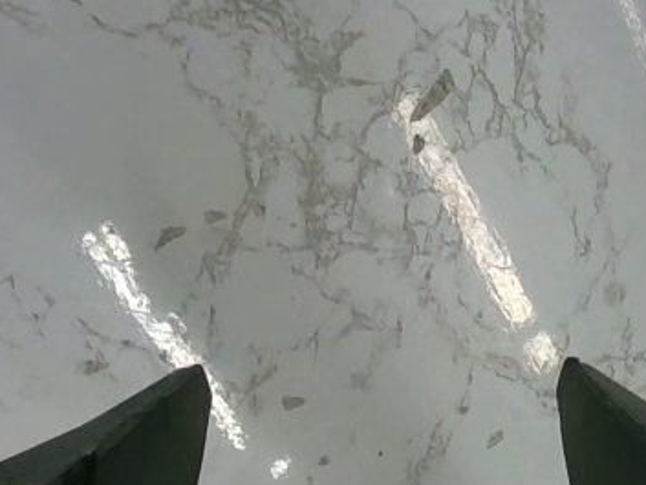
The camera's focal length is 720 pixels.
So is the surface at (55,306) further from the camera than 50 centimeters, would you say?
no
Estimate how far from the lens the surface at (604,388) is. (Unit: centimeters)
12.5
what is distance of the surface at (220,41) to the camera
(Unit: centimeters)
29.3
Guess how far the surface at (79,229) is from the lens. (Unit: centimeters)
29.5
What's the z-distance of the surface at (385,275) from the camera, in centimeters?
32.1
